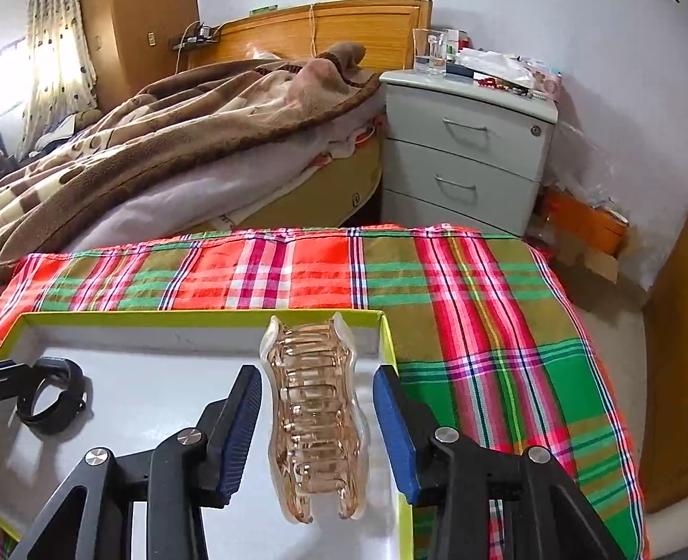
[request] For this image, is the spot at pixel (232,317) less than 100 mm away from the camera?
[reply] no
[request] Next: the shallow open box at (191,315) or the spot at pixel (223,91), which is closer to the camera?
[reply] The shallow open box at (191,315) sits closer.
